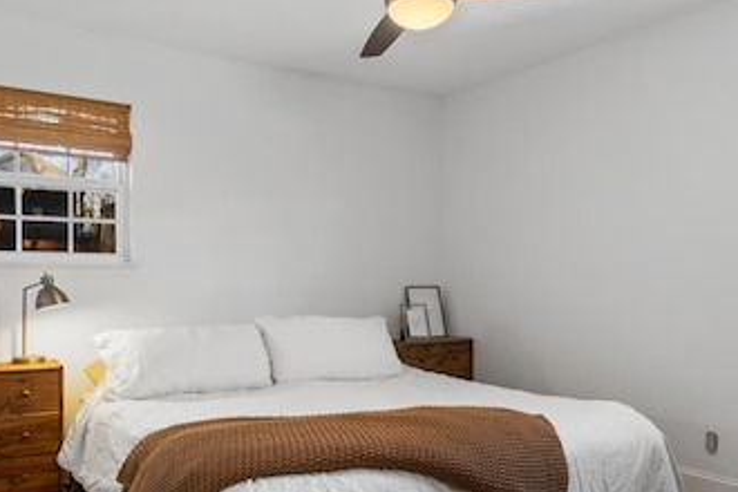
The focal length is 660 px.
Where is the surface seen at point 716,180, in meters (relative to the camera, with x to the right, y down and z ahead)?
(1.69, -0.31, 3.47)

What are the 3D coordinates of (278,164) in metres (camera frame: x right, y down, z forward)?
(-0.60, -0.52, 4.29)

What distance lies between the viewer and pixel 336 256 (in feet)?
14.8

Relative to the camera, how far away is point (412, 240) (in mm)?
4893

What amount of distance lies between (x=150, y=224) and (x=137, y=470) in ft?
6.22

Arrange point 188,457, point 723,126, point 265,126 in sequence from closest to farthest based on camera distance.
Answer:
point 188,457, point 723,126, point 265,126

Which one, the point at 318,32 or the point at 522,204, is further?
the point at 522,204

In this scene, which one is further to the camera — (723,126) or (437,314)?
(437,314)

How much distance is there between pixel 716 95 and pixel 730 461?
1801 millimetres

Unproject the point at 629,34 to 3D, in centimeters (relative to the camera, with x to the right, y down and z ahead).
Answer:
(141, -114, 388)

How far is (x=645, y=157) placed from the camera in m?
3.77

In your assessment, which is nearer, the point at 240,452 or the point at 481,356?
the point at 240,452

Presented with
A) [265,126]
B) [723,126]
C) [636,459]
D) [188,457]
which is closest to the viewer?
[188,457]

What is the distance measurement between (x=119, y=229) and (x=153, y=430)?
166 centimetres

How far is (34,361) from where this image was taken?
3.13 meters

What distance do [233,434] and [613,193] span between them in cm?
273

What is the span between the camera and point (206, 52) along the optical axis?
4.00 metres

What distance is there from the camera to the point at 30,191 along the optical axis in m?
3.44

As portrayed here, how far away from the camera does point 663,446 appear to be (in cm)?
265

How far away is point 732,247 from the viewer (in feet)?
11.1

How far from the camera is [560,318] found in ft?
13.7

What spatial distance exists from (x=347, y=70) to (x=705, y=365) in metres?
2.69

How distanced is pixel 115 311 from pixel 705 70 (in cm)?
331
